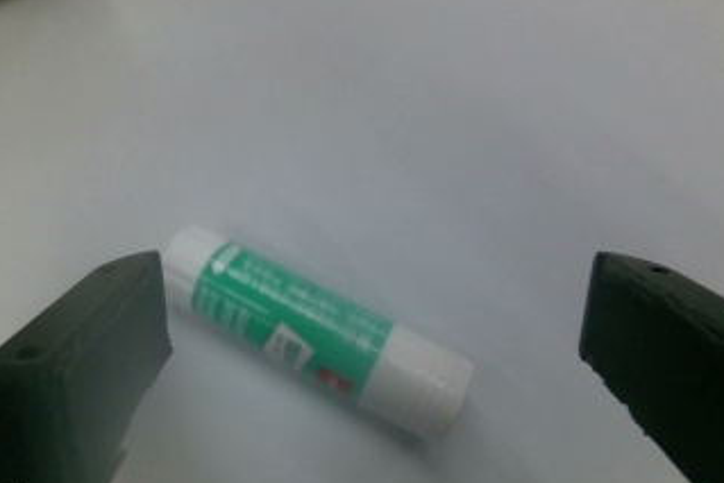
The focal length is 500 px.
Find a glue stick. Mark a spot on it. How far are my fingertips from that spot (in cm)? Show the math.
Where the fingertips would meet: pixel (367, 270), depth ≈ 11.2 cm
Glue stick: pixel (391, 370), depth ≈ 13.3 cm
Forward = object depth - fingertip depth = 13.3 - 11.2 = 2.1 cm
Right of the fingertips ≈ 0.8 cm
Down from the fingertips ≈ 2.8 cm
Distance = √(forward² + right² + down²) = √(2.1² + 0.8² + 2.8²) = 3.6 cm
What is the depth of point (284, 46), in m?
0.214
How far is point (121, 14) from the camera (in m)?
0.220
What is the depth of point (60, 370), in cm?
6.1
